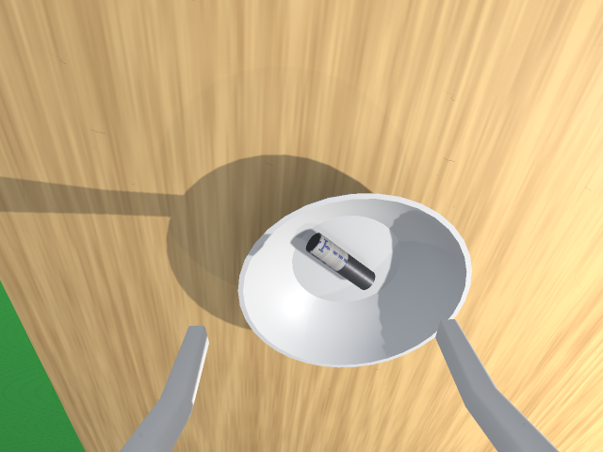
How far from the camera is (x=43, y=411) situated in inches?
69.09

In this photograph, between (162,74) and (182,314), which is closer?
(162,74)

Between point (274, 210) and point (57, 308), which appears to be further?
point (57, 308)

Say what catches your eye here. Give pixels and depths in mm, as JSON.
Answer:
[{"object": "bowl", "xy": [336, 309], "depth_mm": 252}, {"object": "battery", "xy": [340, 261], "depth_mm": 215}]

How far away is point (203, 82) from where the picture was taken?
0.17 m

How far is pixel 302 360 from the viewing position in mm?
237

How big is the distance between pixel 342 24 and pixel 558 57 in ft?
0.36

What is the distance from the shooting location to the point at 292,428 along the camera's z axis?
35.4cm

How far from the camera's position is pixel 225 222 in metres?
0.22

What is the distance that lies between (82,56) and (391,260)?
20.8cm

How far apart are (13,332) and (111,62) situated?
1.77 m

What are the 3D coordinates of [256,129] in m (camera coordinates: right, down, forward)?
(-0.024, -0.053, 0.187)

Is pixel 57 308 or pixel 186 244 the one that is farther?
pixel 57 308

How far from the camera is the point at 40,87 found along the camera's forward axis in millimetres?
172

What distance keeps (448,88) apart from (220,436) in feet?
1.24

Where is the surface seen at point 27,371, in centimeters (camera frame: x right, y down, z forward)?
(-125.8, 66.9, 157.6)

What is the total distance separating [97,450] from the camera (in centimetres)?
36.8

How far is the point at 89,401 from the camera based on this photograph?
1.047ft
